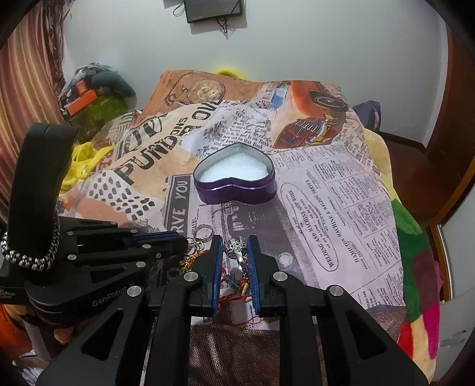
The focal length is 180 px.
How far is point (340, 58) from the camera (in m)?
0.86
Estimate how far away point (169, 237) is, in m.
0.16
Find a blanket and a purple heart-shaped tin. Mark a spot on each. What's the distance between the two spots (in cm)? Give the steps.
Blanket: at (327, 208), depth: about 19.1 cm
Purple heart-shaped tin: at (237, 191), depth: about 21.2 cm
Difference across the image: about 10.4 cm
Depth difference = 21.2 - 19.1 = 2.1 cm
Total distance = sqrt(difference across the image^2 + depth difference^2) = sqrt(10.4^2 + 2.1^2) = 10.6 cm
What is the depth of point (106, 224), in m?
0.14
